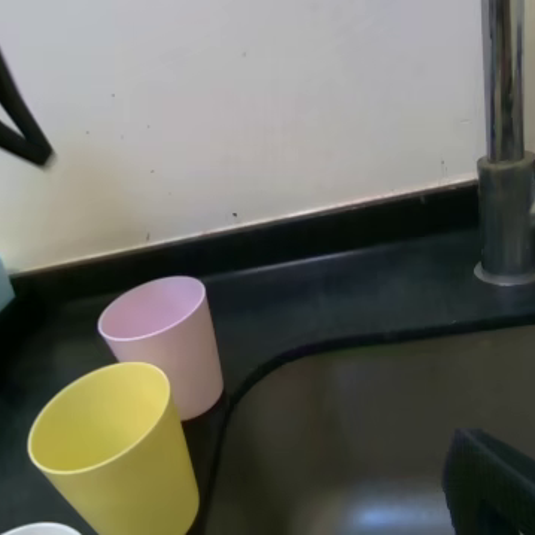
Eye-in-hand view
Which is closer to the gripper's jaws: the faucet, or the pink cup at pixel (131, 325)? Return JSON. -> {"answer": "pink cup"}
How do I reposition the tool tip sideways and up or down so it's aimed at the yellow cup at pixel (136, 491) (cm)? Return JSON. Count right and up as positive. -> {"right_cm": -3.6, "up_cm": -12.4}
how far in front of the tool tip is the yellow cup at pixel (136, 491), along the approach
[cm] Return JSON. -> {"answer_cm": 8.3}
